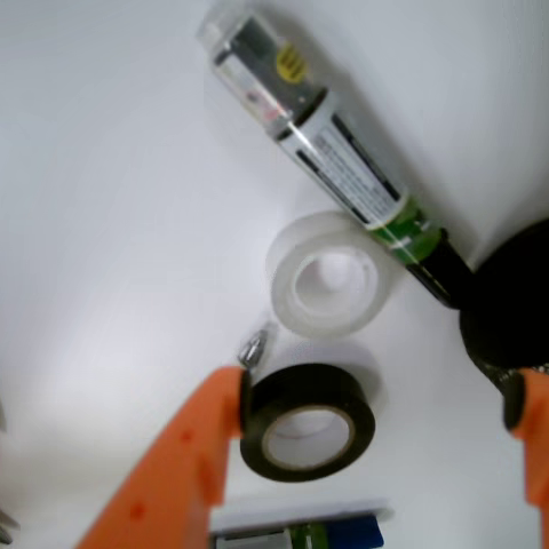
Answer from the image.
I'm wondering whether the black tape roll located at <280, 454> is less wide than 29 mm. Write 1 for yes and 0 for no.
0
